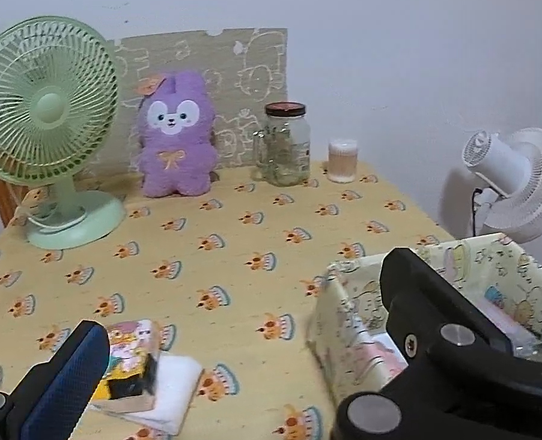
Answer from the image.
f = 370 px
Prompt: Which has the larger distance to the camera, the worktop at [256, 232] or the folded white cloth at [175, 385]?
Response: In this photo, of the worktop at [256, 232] and the folded white cloth at [175, 385], the more distant one is the worktop.

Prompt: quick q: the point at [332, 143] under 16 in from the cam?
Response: no

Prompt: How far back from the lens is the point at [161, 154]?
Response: From the viewpoint of this photo, the point at [161, 154] is 23.3 in away.

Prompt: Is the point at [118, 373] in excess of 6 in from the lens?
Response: yes

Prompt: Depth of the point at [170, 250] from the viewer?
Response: The camera is separated from the point at [170, 250] by 18.7 in.

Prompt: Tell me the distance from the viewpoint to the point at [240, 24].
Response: Measured from the camera, the point at [240, 24] is 24.3 in away.

